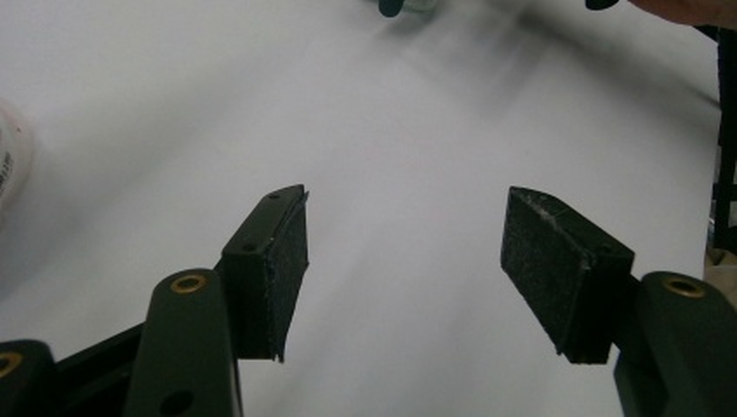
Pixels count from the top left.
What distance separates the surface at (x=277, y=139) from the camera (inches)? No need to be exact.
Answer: 8 inches.
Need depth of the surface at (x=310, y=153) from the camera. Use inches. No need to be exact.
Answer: 8 inches.
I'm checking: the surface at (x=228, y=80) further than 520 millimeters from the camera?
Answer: Nope.
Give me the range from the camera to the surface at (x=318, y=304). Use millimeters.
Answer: 178 millimeters.
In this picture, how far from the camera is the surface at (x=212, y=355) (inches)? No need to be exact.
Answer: 2 inches.
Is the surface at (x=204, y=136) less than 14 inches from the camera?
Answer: Yep.
